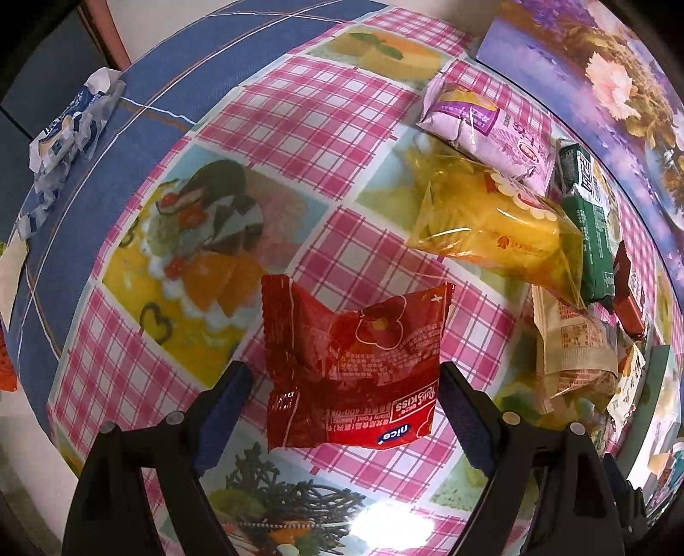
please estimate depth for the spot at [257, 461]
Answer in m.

Estimated at 0.113 m.

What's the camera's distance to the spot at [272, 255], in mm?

Roughly 132 mm.

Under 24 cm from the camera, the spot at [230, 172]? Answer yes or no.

yes

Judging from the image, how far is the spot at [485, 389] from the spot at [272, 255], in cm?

It comes to 13.8 cm.

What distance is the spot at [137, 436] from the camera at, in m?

Its depth is about 0.054 m.

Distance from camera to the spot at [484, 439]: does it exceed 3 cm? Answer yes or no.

yes

